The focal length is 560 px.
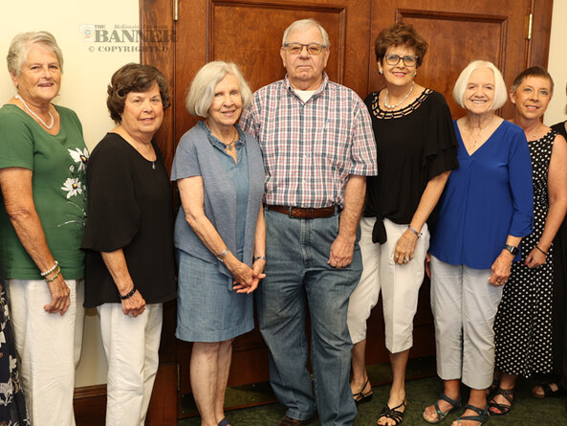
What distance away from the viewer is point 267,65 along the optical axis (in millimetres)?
2627

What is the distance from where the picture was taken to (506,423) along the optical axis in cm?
273

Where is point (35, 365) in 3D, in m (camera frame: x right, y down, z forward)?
(-0.89, 0.55, 1.95)

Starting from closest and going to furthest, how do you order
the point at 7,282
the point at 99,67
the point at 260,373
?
1. the point at 7,282
2. the point at 99,67
3. the point at 260,373

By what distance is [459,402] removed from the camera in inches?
110

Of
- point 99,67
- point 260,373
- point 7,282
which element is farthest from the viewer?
point 260,373

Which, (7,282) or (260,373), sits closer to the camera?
(7,282)

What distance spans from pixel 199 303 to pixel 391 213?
0.93 meters

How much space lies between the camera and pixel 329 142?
228 cm

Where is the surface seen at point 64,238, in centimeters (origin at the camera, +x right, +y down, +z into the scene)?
(-78, 9, 195)

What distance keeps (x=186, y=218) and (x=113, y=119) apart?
18.7 inches

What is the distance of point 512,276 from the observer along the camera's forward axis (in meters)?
2.71

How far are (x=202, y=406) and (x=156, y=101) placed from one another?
128 centimetres

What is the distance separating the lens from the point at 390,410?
2.69 metres

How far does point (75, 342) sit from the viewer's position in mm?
2128

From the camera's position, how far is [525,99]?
2662 millimetres

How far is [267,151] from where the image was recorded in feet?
7.52

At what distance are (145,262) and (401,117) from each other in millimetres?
1244

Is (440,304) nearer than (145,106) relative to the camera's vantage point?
No

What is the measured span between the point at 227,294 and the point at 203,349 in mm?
269

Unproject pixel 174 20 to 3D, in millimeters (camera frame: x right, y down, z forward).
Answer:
(-472, -832, 2384)

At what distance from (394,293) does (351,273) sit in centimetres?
27
